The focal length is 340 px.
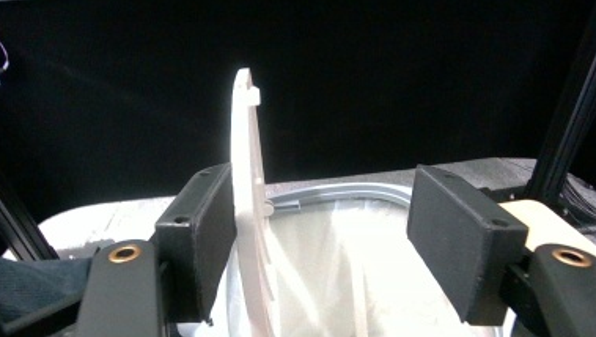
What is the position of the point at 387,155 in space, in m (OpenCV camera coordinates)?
(0.383, -0.057, 1.480)

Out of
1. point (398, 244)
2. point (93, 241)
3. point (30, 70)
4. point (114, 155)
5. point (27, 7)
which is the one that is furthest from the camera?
point (93, 241)

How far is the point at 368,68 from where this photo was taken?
4.149ft

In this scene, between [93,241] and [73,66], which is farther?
[93,241]

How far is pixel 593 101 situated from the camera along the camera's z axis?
1242 mm

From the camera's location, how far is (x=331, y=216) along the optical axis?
313 mm

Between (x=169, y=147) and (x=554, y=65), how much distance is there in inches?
60.32

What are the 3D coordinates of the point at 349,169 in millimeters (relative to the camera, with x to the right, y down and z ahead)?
(223, 4, 1490)

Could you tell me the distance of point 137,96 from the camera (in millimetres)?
1199

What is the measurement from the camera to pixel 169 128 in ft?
4.173

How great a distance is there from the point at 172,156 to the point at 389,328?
1.162 metres

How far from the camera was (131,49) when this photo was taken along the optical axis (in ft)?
3.674

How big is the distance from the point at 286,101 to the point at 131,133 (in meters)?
0.595

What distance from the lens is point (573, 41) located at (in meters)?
1.310

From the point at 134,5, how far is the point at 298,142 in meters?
0.728

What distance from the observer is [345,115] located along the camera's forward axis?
1351mm

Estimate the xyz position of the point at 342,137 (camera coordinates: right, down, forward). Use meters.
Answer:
(0.178, -0.124, 1.399)

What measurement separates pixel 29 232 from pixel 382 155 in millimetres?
1410

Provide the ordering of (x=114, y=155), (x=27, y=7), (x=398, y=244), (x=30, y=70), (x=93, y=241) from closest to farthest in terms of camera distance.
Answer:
(x=398, y=244)
(x=27, y=7)
(x=30, y=70)
(x=114, y=155)
(x=93, y=241)

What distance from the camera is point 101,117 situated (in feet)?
3.996

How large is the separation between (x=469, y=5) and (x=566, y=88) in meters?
0.479

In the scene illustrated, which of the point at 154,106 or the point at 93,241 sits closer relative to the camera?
the point at 154,106
